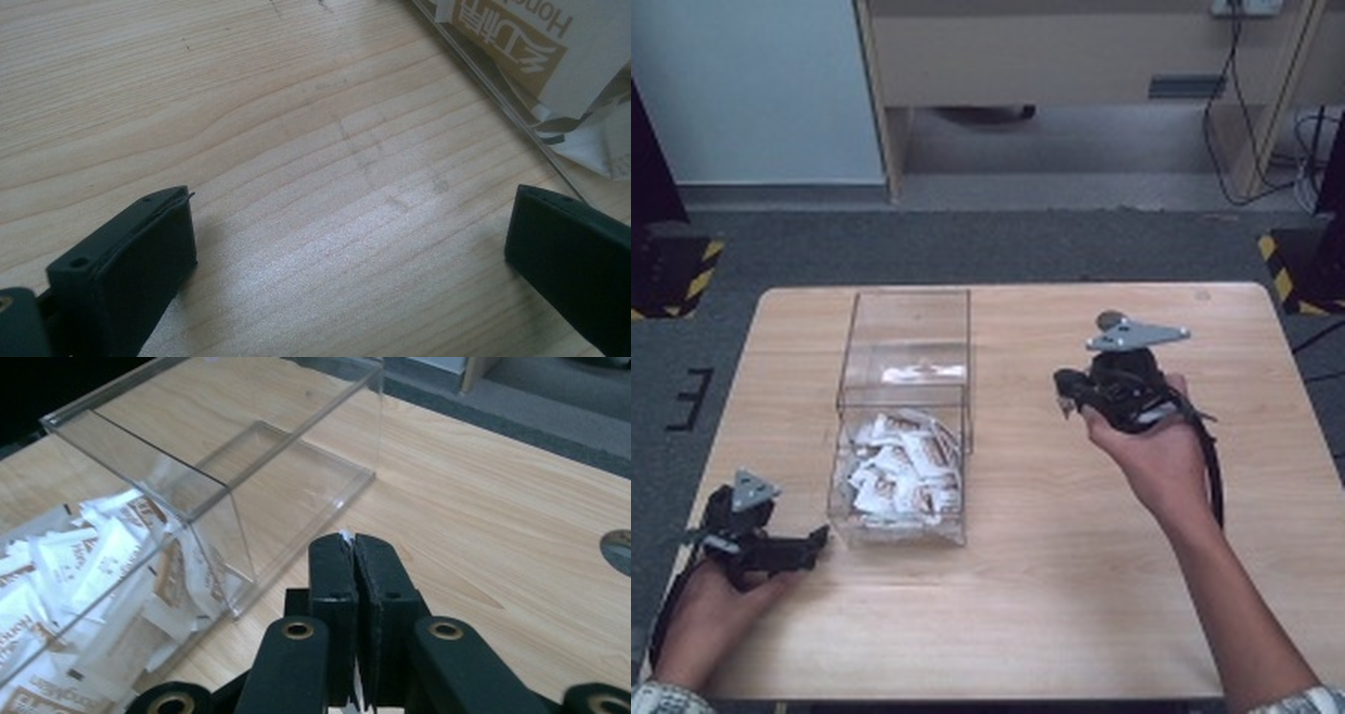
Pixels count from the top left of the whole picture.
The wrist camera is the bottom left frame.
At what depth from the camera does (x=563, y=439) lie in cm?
127.6

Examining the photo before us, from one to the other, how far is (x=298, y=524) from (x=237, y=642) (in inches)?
3.73

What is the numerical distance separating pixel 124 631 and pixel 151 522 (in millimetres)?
88

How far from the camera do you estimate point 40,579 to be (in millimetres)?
229

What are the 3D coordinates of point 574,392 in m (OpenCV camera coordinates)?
(0.938, -0.520, 1.436)

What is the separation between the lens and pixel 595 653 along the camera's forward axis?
0.251m

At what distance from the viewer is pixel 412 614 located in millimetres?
77

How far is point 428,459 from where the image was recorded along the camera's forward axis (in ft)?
1.240

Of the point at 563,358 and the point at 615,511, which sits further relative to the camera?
the point at 563,358

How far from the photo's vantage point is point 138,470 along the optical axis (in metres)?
0.273

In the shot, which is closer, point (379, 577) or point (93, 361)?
point (379, 577)

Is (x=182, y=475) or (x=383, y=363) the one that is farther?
(x=383, y=363)

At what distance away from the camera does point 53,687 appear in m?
0.197

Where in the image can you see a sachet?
[349,539]

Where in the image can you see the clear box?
(229, 488)

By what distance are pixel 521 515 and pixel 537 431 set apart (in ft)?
3.852

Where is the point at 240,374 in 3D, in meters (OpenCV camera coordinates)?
(-0.073, -0.156, 0.381)

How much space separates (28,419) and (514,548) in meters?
1.376

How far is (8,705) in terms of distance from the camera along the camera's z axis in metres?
0.190
